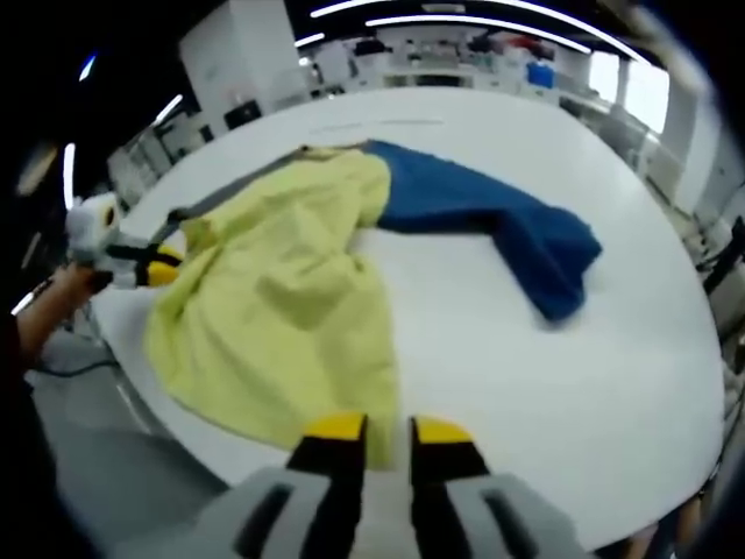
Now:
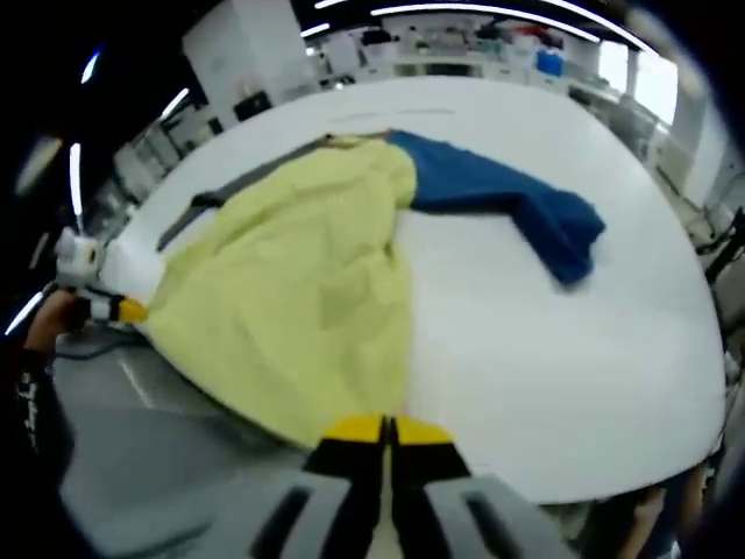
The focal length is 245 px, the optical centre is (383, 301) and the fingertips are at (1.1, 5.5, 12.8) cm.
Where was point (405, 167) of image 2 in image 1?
[380, 179]
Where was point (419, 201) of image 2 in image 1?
[388, 218]
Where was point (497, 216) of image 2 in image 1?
[476, 235]
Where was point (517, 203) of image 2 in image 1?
[499, 221]
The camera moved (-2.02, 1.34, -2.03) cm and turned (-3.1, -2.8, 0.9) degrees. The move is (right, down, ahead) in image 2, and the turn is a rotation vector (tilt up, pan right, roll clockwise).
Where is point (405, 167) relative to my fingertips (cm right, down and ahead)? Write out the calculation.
Same point in image 1: (380, 179)
Lens distortion: too large to triangulate
Depth by eye ≈ 25.2 cm
Right of the camera ≈ 2.6 cm
Down from the camera ≈ -15.6 cm
From the fingertips = (right, down, depth) - fingertips = (2.6, -15.6, 25.2) - (1.1, 5.5, 12.8) = (1.5, -21.1, 12.4) cm
Would the fingertips close on that exact spot? no
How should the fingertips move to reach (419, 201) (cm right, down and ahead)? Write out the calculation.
Same point in image 1: (388, 218)
Lens distortion: too large to triangulate
Depth by eye ≈ 22.0 cm
Right of the camera ≈ 3.5 cm
Down from the camera ≈ -9.6 cm
From the fingertips = (right, down, depth) - fingertips = (3.5, -9.6, 22.0) - (1.1, 5.5, 12.8) = (2.4, -15.1, 9.2) cm
Would the fingertips close on that exact spot? no
